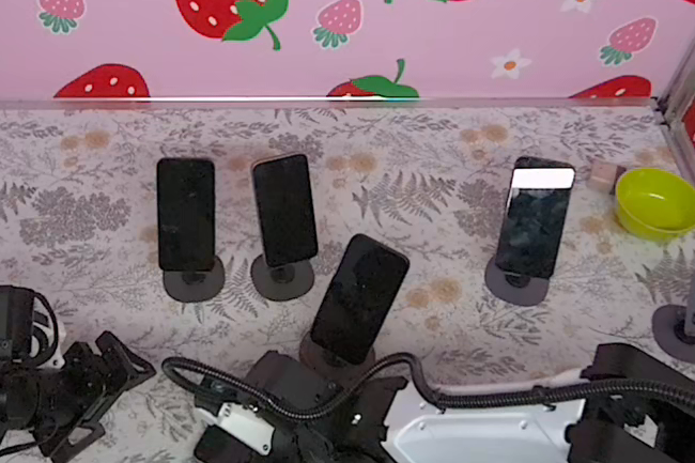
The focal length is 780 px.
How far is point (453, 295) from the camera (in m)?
1.02
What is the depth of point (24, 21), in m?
1.15
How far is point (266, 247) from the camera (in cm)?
95.9
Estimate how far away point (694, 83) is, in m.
1.22
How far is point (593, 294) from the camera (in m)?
1.02
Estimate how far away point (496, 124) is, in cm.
121.4
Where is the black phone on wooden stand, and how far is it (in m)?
(352, 310), 1.016 m
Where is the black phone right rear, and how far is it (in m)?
(538, 197), 0.959 m
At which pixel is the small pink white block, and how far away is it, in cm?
(602, 173), 112.0 cm
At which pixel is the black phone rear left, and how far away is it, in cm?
(187, 203), 95.2 cm
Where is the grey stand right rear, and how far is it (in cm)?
(519, 290), 102.2 cm
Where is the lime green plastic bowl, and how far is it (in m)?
(655, 203), 1.104 m
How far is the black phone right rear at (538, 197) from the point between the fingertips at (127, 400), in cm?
54.4
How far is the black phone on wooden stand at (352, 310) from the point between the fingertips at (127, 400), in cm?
31.8
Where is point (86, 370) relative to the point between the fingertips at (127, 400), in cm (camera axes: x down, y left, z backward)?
-5.5, 2.5, 8.9
